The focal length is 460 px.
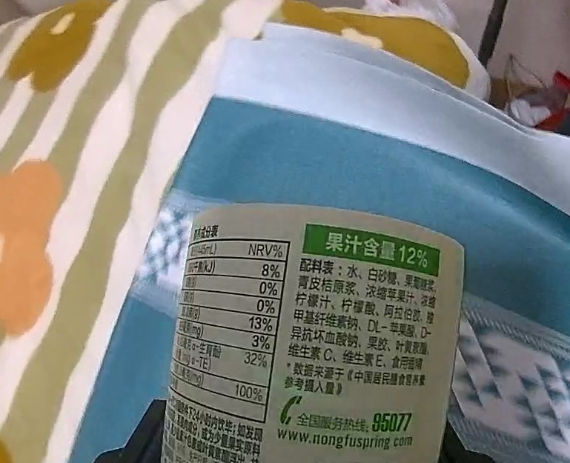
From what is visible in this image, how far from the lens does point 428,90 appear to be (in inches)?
8.69

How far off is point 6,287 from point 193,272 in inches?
22.75

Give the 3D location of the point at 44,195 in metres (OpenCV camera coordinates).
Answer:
(-0.327, -0.058, 0.565)

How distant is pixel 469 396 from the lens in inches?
8.04

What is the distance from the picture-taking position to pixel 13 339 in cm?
49.8

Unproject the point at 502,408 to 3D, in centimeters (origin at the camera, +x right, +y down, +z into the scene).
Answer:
(10.9, 8.6, 19.8)

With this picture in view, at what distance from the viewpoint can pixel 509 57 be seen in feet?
2.287

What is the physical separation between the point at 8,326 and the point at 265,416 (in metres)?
0.575

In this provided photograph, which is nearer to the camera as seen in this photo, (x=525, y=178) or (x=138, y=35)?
(x=525, y=178)

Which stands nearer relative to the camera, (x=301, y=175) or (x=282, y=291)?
(x=282, y=291)

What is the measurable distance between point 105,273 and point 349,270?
47.6 cm

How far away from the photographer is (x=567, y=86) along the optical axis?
0.637 m

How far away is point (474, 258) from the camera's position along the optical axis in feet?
0.754

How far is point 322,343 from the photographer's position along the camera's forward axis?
0.067 meters

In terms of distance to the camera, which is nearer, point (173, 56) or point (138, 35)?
point (173, 56)

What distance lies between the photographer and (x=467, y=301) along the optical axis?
0.733 ft

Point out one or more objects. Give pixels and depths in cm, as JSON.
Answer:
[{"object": "pale green label", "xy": [301, 418], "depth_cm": 6.5}, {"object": "teal cloth", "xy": [560, 300], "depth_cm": 21.0}]
